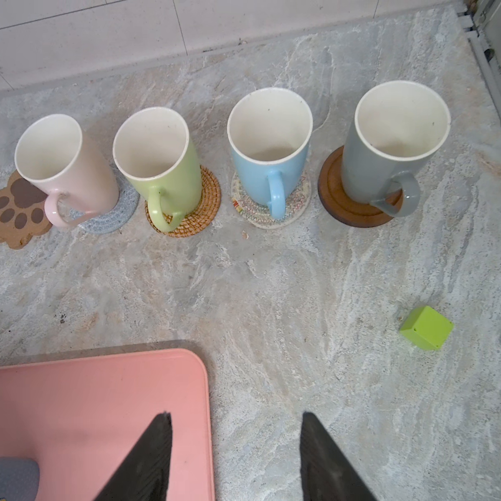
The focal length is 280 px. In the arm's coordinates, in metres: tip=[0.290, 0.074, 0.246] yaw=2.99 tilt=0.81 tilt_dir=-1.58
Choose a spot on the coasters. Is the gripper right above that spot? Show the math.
Coasters: at (189, 223)
Where the gripper would land: (263, 386)
Gap right in the image ≈ -0.091 m
Gap up in the image ≈ 0.187 m
Image right, in the arm's axes = (cos(yaw), sin(yaw)) = (cos(2.99), sin(2.99)) = (-0.989, 0.151)
Image up, in the arm's axes = (-sin(yaw), cos(yaw)) = (-0.151, -0.989)
Move = gap right * image right + gap up * image up = -0.091 * (-0.989, 0.151) + 0.187 * (-0.151, -0.989) = (0.062, -0.199) m
Goal = tip + move = (0.290, 0.074) + (0.062, -0.199) = (0.352, -0.125) m
Length of the move = sqrt(0.062^2 + (-0.199)^2) = 0.208 m
Lined up (within 0.02 m)? 0.208 >= 0.02, so no
